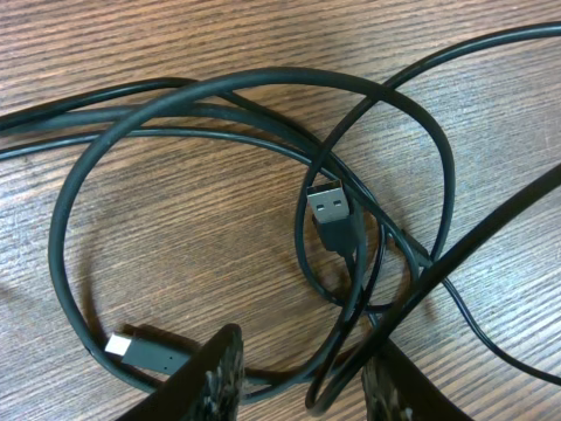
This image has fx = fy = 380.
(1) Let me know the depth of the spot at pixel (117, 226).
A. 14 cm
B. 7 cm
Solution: A.
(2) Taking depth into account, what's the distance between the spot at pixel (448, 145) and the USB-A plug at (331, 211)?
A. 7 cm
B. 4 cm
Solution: A.
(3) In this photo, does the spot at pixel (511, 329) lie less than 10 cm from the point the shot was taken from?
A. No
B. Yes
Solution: A.
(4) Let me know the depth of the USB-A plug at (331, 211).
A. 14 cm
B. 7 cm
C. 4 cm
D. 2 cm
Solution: A.
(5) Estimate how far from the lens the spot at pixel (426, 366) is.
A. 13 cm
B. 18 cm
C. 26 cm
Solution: B.
